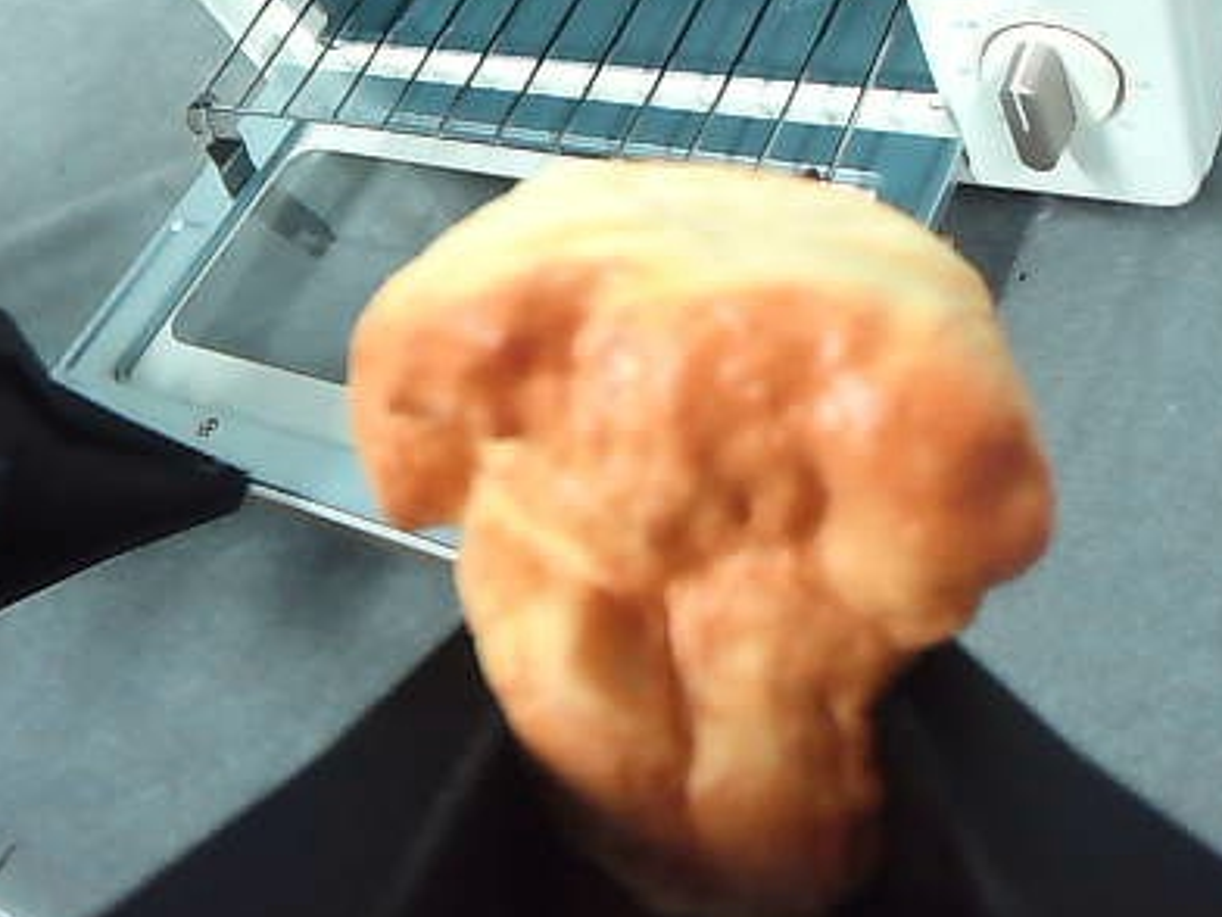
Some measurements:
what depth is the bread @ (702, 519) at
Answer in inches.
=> Approx. 3.3in.
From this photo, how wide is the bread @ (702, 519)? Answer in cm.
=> Approx. 3.8cm.
